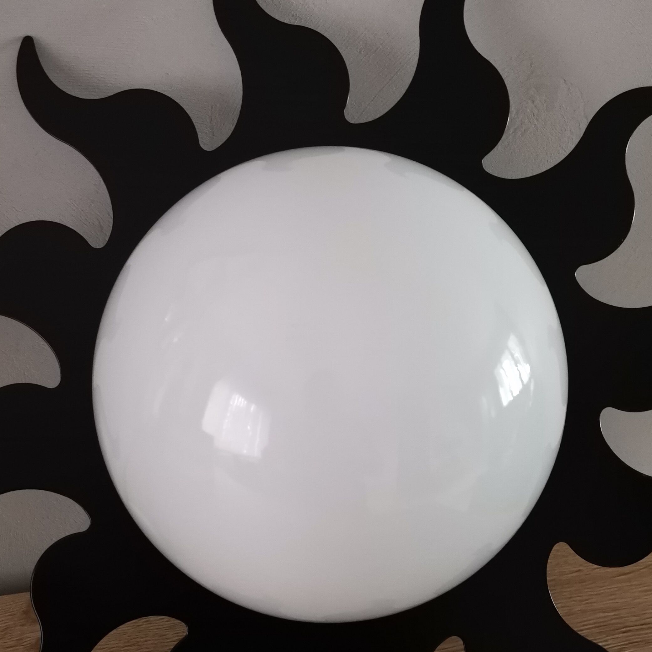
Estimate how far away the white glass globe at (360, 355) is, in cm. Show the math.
Edge pixels: (92, 385), (567, 385)
Actual size ≈ 24.0 cm
Apparent size = 567 - 92 = 475 px
Focal length ≈ 940 px
Distance from the camera = focal length × actual size / apparent size = 940 × 24.0 / 475 = 47.5 cm
